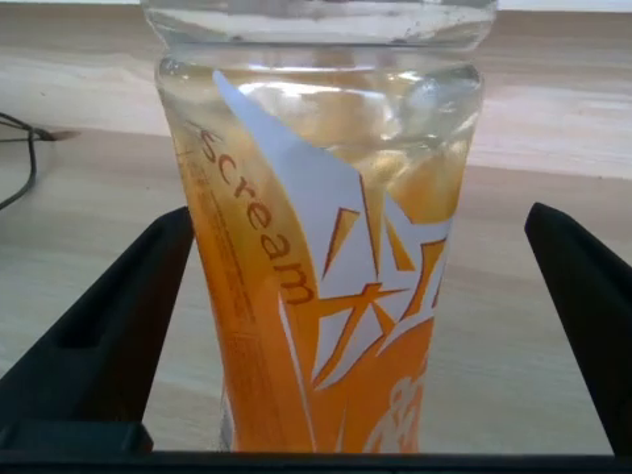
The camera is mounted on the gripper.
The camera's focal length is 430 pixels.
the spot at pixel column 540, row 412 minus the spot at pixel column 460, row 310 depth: -6.0 centimeters.
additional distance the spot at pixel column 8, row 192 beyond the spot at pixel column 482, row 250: 10.1 centimeters.
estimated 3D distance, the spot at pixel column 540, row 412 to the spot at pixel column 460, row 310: 7.2 centimeters.
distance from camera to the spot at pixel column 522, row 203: 36.8 centimeters.
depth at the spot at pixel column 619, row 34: 35.3 centimeters.
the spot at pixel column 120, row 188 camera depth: 41.2 centimeters.
